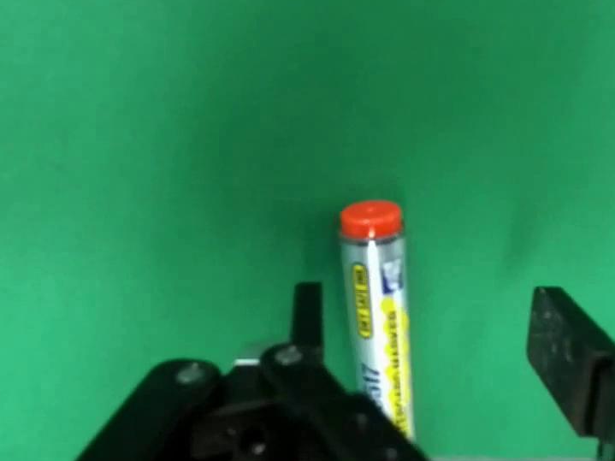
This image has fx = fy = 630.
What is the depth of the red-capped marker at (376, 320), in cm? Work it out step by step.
Physical size ≈ 1.6 cm
Endpoints: (352, 322), (408, 319)
Size in the image = sqrt((408 - 352)^2 + (322 - 319)^2) = 56 px
Distance = focal length * physical size / size in the image = 630 * 1.6 / 56 = 18.0 cm
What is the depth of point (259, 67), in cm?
16.2
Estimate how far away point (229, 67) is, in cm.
16.0
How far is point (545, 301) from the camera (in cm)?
15.9
